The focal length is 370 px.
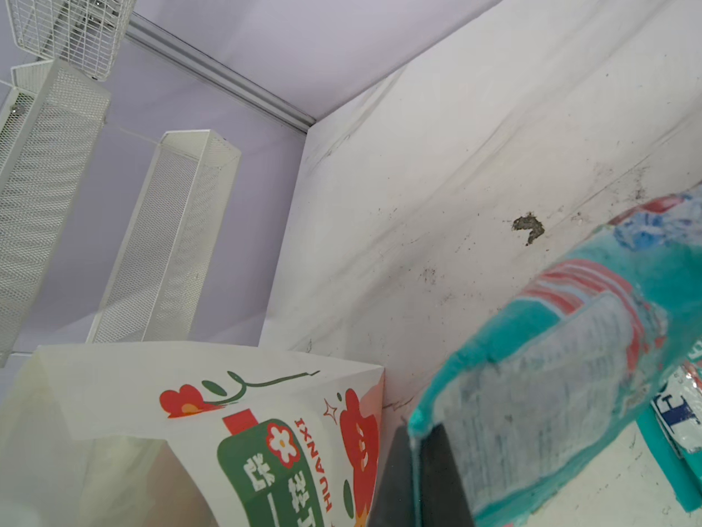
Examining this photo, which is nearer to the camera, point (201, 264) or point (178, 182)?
point (201, 264)

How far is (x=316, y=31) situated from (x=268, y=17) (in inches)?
2.94

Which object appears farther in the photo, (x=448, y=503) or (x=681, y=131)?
(x=681, y=131)

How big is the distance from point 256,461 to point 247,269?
55.5 centimetres

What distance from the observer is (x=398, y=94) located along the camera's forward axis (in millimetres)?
537

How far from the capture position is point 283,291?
69.2 cm

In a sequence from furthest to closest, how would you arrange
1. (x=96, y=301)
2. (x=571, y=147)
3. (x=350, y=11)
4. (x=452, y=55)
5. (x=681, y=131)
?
(x=96, y=301) > (x=350, y=11) > (x=452, y=55) > (x=571, y=147) > (x=681, y=131)

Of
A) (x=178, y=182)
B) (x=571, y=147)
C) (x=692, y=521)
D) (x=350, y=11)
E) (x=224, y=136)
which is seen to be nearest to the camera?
(x=692, y=521)

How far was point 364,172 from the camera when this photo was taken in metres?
0.562

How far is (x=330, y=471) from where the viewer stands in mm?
248

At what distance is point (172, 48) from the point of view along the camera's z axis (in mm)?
688

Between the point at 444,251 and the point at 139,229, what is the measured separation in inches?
19.34

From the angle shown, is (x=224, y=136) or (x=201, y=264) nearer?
(x=201, y=264)

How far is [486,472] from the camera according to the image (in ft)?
0.292

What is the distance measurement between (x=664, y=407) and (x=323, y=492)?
198mm

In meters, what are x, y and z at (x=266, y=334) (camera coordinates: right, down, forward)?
(-0.139, 0.112, 0.699)

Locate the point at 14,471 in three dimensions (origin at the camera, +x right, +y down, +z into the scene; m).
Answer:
(-0.167, 0.097, 0.233)

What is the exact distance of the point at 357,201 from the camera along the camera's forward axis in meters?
0.560

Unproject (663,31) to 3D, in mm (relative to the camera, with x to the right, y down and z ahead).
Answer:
(244, -169, 241)

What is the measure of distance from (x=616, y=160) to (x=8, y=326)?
62.4 cm

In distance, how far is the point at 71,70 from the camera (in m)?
0.490

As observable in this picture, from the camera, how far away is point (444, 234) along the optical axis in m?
0.393

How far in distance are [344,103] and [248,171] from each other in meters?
0.225
